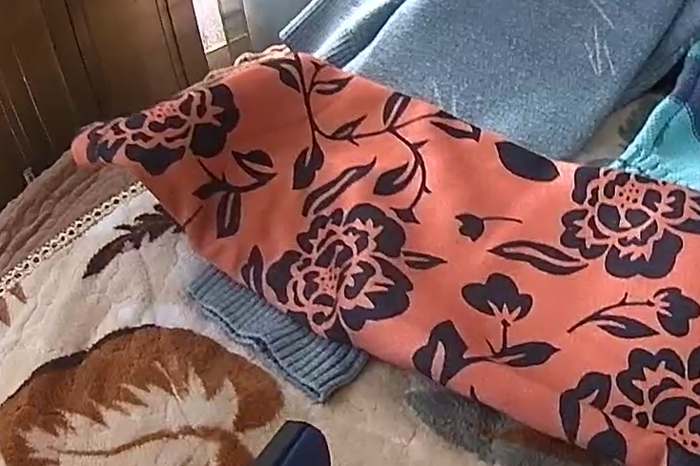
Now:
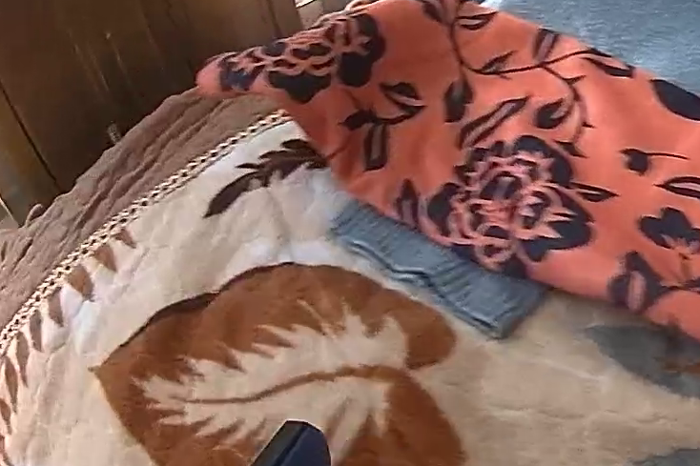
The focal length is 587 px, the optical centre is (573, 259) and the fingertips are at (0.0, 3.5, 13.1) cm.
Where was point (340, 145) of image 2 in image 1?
[193, 213]
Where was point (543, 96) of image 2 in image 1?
[387, 162]
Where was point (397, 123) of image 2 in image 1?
[249, 190]
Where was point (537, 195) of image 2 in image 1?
[360, 265]
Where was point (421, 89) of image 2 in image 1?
[273, 156]
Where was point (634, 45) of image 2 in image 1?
[487, 105]
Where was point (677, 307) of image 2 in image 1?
[478, 378]
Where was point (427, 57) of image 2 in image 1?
[281, 124]
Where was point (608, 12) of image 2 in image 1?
[463, 72]
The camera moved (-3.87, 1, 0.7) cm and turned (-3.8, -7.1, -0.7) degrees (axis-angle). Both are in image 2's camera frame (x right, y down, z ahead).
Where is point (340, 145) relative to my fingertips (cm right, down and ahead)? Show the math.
Same point in image 1: (193, 213)
Lens distortion: too large to triangulate
Depth by eye ≈ 21.5 cm
Right of the camera ≈ -9.2 cm
Down from the camera ≈ -4.5 cm
Offset = (right, down, depth) − fingertips = (-9.2, -4.5, 21.5) − (0.0, 3.5, 13.1) = (-9.2, -8.0, 8.4) cm
Between the fingers? no
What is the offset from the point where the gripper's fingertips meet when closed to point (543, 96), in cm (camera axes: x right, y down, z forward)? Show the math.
Same point in image 1: (387, 162)
Lens distortion: too large to triangulate
Depth by eye ≈ 25.8 cm
Right of the camera ≈ -1.4 cm
Down from the camera ≈ -7.4 cm
Offset = (right, down, depth) − fingertips = (-1.4, -7.4, 25.8) − (0.0, 3.5, 13.1) = (-1.4, -10.9, 12.7) cm
Between the fingers? no
